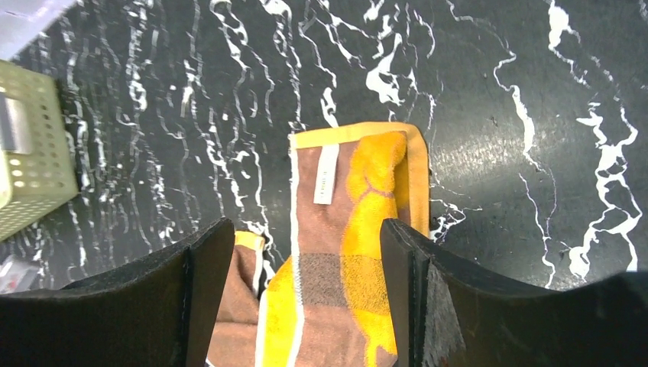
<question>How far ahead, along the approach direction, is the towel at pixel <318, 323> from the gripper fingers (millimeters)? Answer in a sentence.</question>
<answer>Moving straight along its axis, the tool tip reaches the level of the towel at pixel <318, 323> after 12 millimeters.</answer>
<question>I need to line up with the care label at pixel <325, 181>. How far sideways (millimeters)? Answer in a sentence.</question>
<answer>The lateral offset of the care label at pixel <325, 181> from the gripper fingertips is 11 millimeters to the right.</answer>
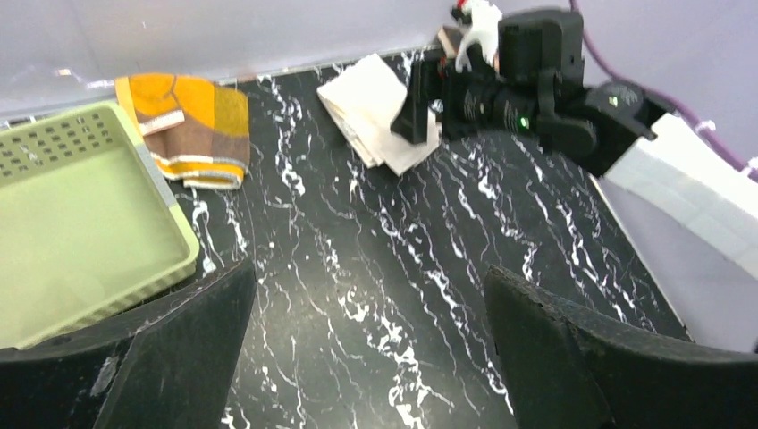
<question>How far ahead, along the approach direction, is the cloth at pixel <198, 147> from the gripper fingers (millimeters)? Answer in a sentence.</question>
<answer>Moving straight along its axis, the tool tip reaches the level of the cloth at pixel <198, 147> after 295 millimeters.</answer>
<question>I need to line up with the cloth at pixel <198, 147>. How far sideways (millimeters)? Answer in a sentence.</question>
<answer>The lateral offset of the cloth at pixel <198, 147> from the gripper fingertips is 217 millimeters to the left.</answer>
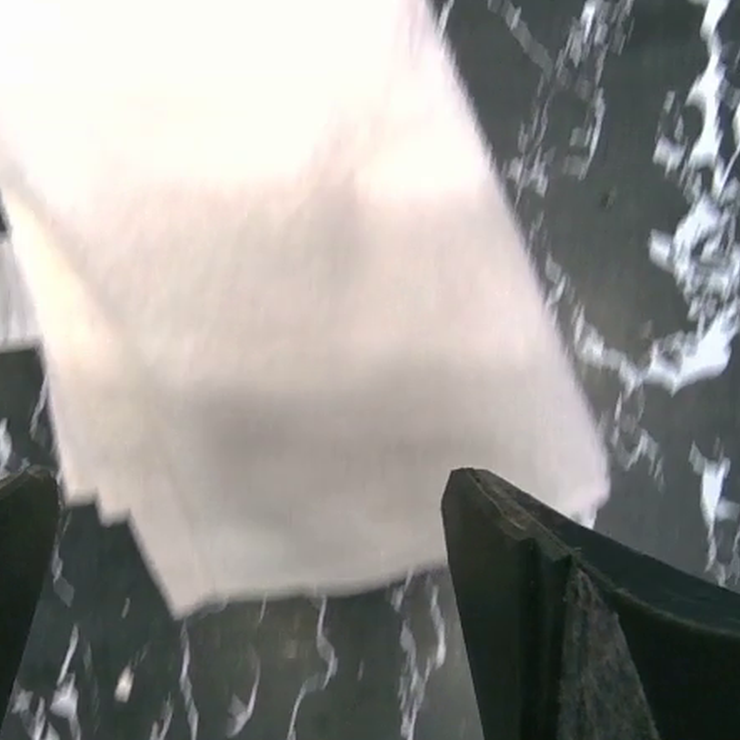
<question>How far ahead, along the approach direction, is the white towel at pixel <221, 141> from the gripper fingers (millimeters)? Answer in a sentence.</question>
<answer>Moving straight along its axis, the tool tip reaches the level of the white towel after 77 millimeters.</answer>
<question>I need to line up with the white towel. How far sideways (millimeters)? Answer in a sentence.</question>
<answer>The lateral offset of the white towel from the gripper fingertips is 7 millimeters to the left.</answer>
